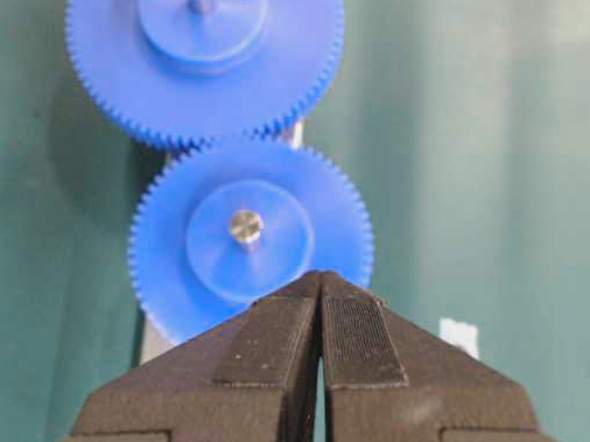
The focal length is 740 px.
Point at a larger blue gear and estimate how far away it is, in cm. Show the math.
Pixel: (185, 78)
Opposite edges: (75, 68), (337, 68)
Apparent size = 337 - 75 = 262 px
Actual size ≈ 11.1 cm
Distance from the camera = focal length * actual size / apparent size = 740 * 11.1 / 262 = 31.4 cm
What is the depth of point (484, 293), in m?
0.338
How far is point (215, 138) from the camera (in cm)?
30.4
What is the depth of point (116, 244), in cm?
34.5
